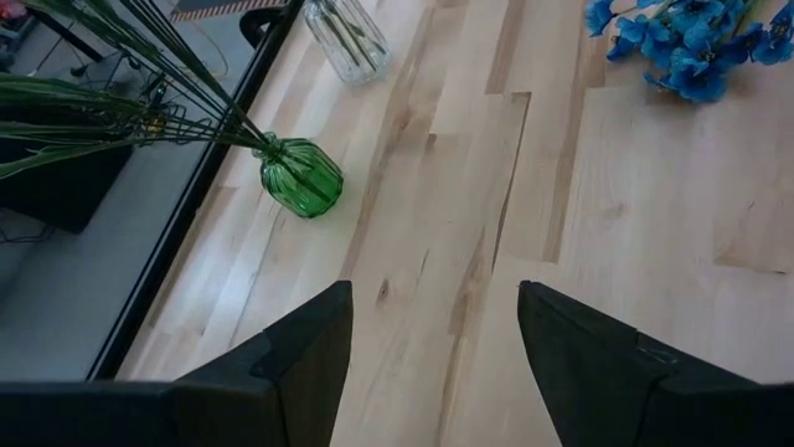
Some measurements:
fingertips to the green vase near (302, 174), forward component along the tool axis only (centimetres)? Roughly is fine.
26cm

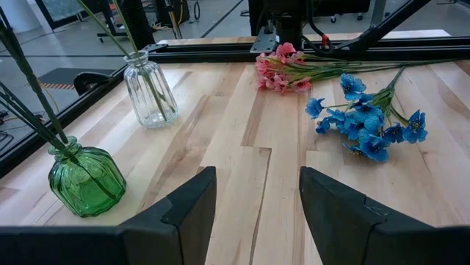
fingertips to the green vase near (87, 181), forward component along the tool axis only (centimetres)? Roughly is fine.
11cm

